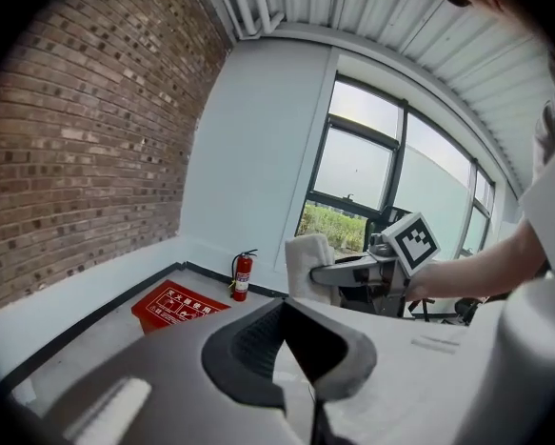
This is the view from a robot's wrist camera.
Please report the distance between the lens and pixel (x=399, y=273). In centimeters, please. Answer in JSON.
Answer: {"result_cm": 14.7}
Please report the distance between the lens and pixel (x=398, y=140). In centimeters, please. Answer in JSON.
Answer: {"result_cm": 121.7}
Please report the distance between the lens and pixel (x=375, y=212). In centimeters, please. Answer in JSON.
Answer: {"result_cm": 137.5}
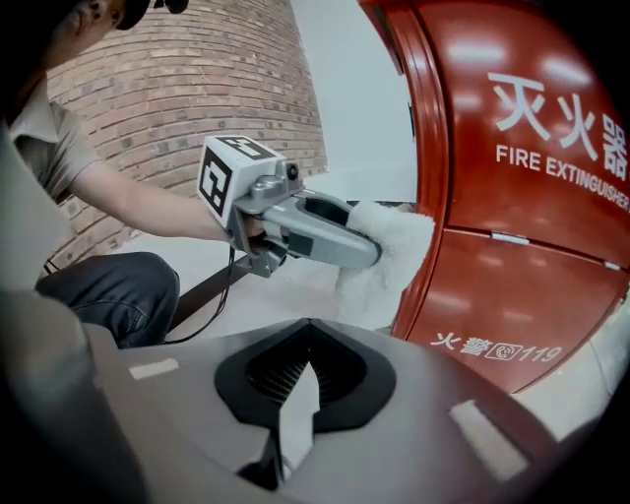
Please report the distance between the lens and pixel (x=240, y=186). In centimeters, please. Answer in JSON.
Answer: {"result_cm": 11.0}
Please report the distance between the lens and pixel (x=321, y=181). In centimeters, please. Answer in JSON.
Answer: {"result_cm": 106.6}
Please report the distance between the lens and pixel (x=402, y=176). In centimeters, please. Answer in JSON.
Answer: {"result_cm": 85.2}
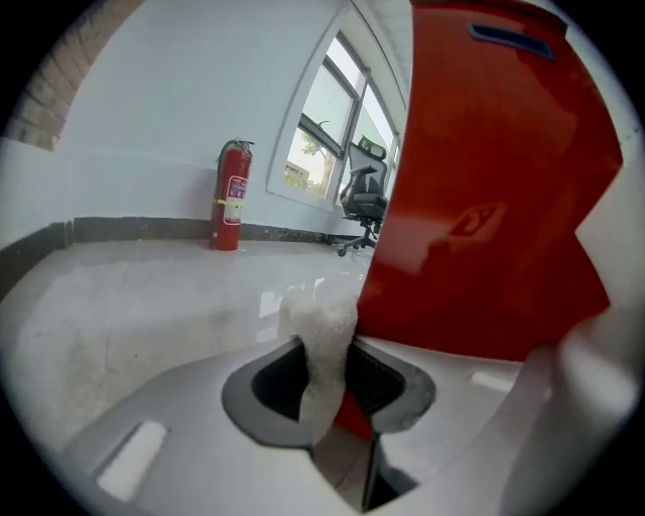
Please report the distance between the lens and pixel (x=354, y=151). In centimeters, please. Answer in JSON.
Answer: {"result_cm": 126.0}
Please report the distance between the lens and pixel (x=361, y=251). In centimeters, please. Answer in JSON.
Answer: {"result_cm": 139.8}
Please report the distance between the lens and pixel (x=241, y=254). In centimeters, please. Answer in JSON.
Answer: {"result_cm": 58.3}
